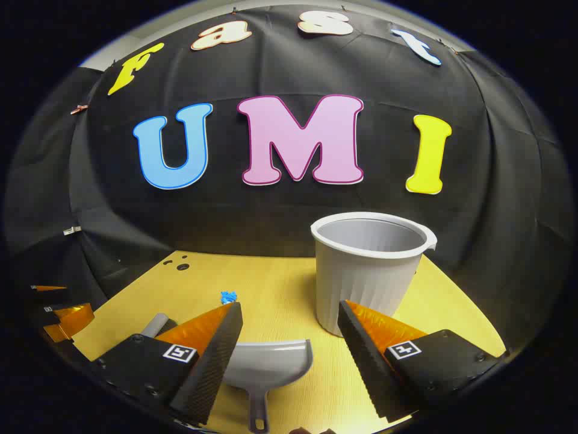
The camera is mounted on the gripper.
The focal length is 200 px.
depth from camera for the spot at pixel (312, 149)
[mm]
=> 536 mm
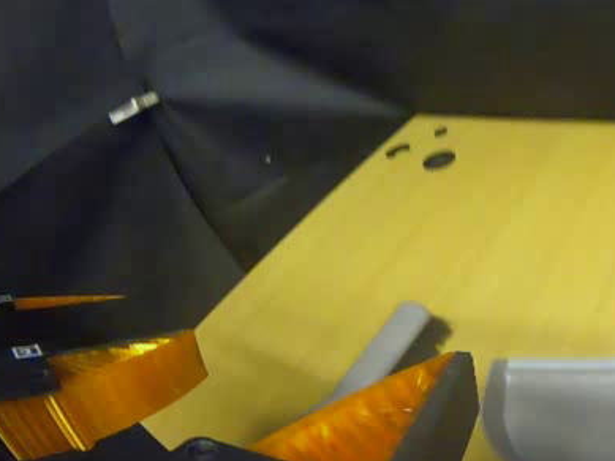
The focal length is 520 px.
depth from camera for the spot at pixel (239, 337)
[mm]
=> 632 mm
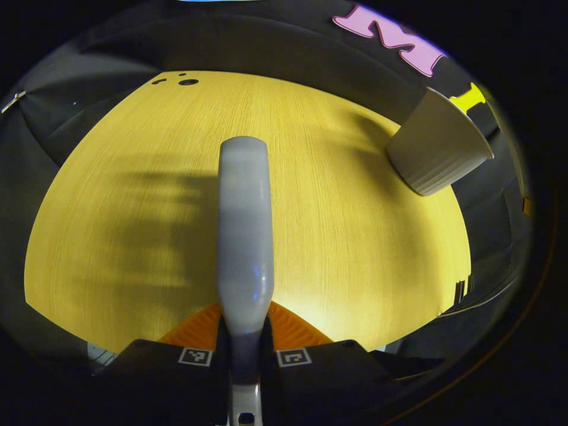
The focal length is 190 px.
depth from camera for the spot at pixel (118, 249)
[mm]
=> 141 mm
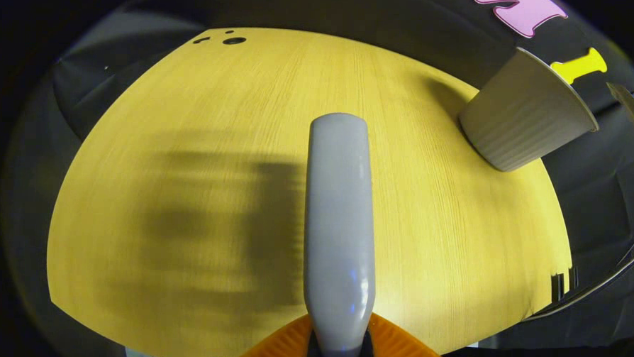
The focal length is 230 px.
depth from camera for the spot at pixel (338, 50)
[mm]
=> 430 mm
